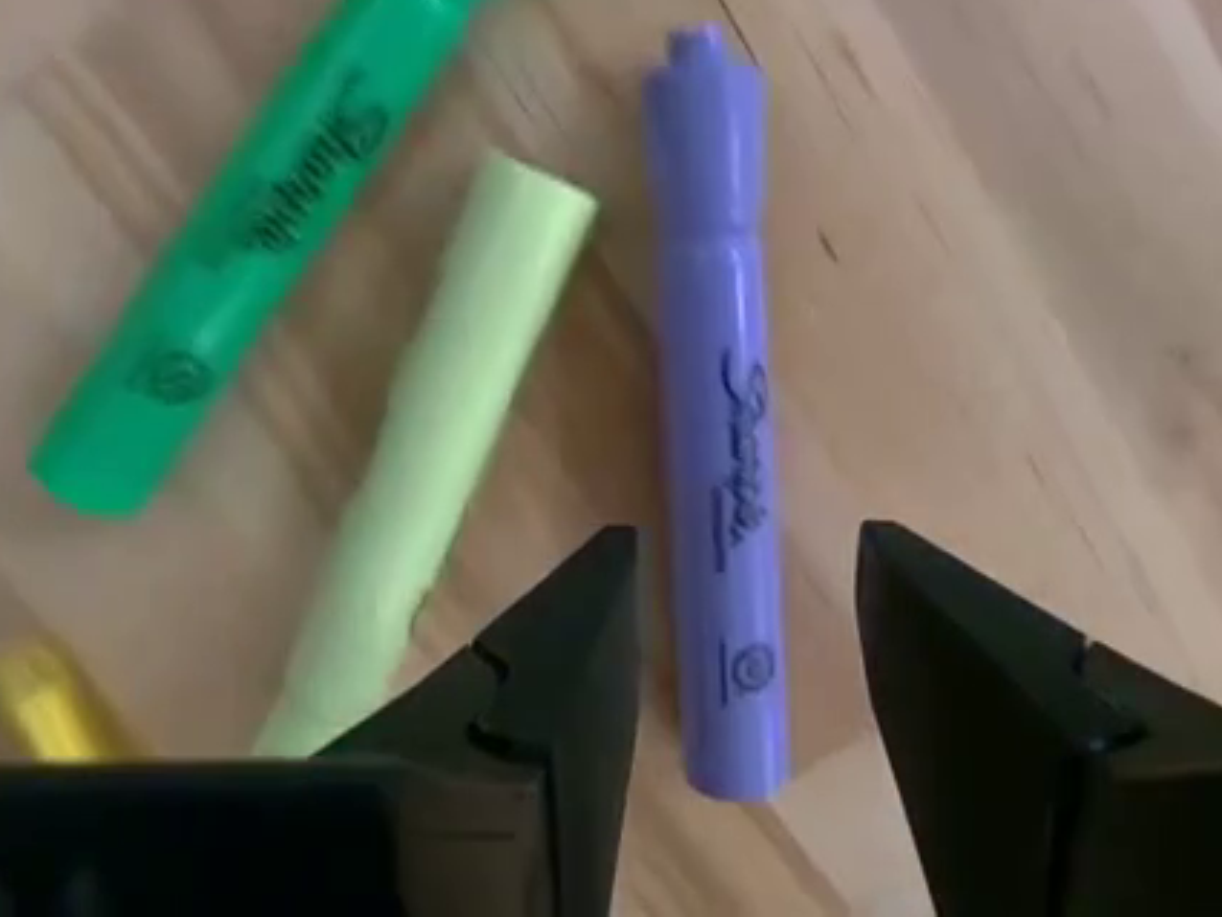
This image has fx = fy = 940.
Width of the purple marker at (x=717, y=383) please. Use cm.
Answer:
roughly 1.8cm
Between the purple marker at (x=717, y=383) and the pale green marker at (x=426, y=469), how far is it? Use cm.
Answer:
roughly 4.7cm
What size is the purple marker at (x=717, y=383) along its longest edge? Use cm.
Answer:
roughly 12.5cm
